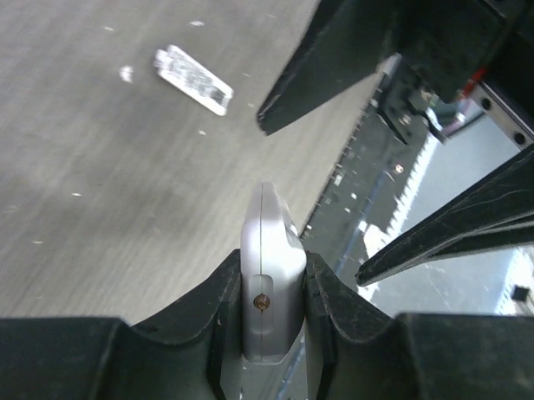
The actual length of the dark label is close to 2.4 in.
The true width of the dark label is 1.0 in.
In this photo, of the dark label and the remote control, the one closer to the camera is the remote control.
